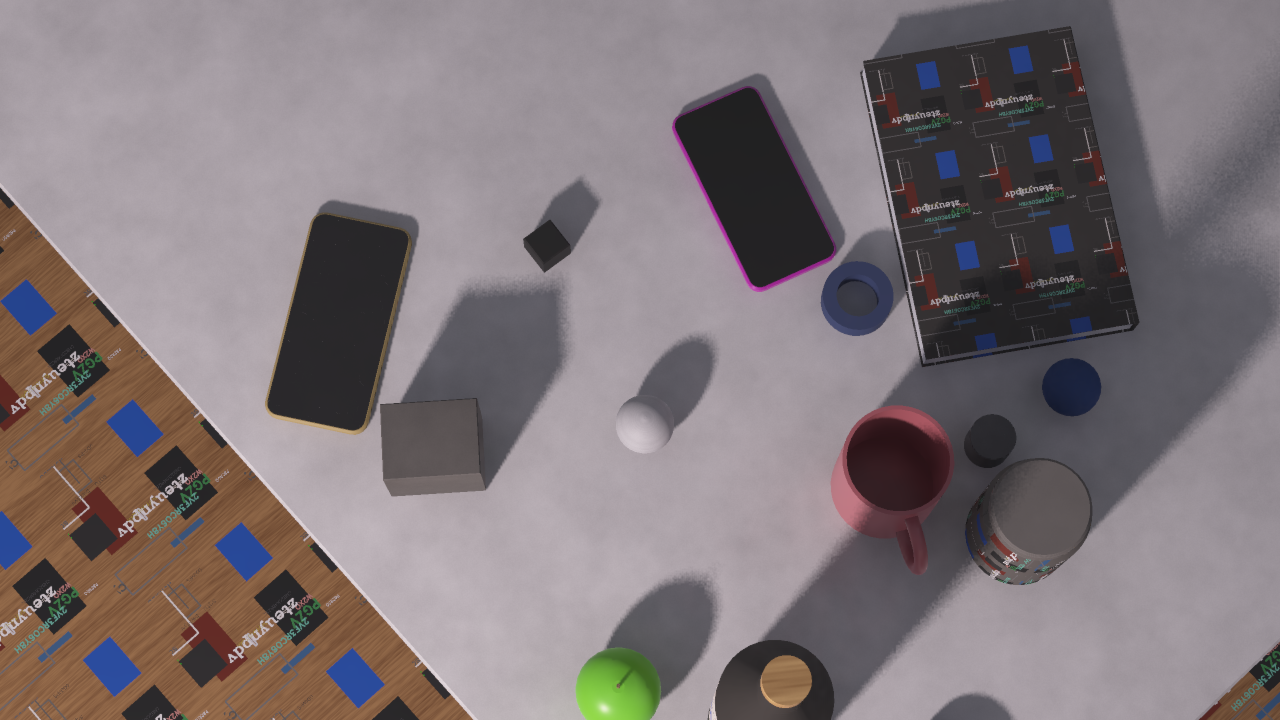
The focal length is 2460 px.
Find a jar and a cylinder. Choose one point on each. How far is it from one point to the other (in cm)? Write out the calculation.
Jar: pixel (1029, 521), depth ≈ 168.6 cm
Cylinder: pixel (990, 441), depth ≈ 178.5 cm
Difference in the image plane ≈ 5.3 cm
Depth difference = 178.5 - 168.6 = 9.9 cm
Total distance = √(difference in the image plane² + depth difference²) = √(5.3² + 9.9²) = 11.2 cm
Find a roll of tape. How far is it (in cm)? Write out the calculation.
Pixel: (866, 277)
Edge pixels: (843, 332), (870, 264)
Apparent size = √((870 - 843)² + (332 - 264)²) = 73 px
Real size ≈ 5.5 cm
Distance from the camera = focal length × real size / apparent size = 2460 × 5.5 / 73 = 185.3 cm
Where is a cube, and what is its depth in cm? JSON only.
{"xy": [547, 246], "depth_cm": 182.5}
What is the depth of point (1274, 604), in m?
1.79
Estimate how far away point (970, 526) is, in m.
1.77
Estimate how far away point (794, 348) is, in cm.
183.4
